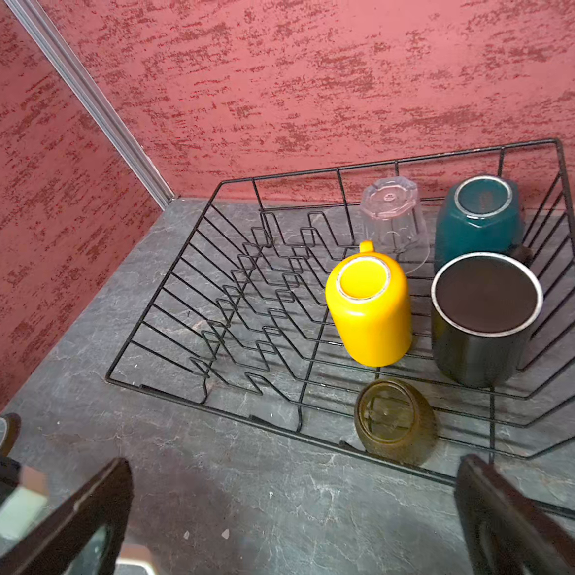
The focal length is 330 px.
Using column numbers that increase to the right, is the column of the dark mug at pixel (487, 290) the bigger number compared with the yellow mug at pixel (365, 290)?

yes

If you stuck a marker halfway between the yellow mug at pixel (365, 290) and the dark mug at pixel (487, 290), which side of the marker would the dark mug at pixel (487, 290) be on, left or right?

right

